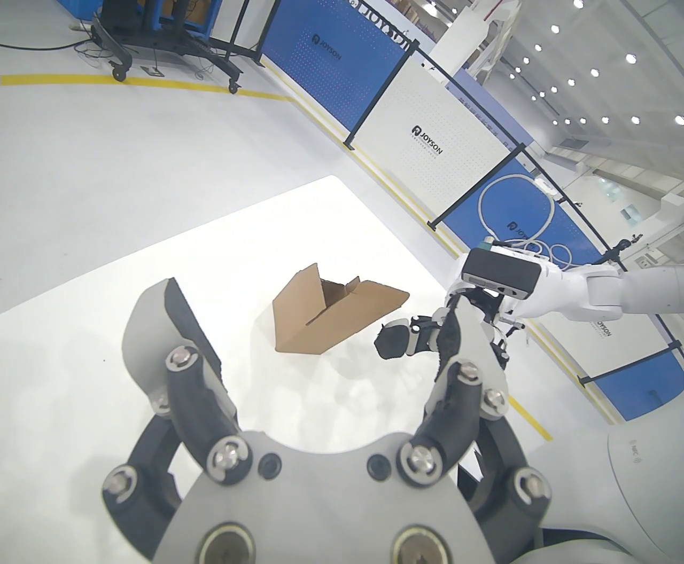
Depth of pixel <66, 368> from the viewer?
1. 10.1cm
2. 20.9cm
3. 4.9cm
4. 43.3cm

2. 20.9cm

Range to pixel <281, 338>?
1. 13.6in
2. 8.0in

1. 13.6in

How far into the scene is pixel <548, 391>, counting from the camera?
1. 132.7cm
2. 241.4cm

2. 241.4cm

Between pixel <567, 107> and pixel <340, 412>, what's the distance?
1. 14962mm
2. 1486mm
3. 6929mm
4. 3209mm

3. 6929mm

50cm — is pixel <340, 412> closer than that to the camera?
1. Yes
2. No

1. Yes

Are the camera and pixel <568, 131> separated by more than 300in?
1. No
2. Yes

1. No

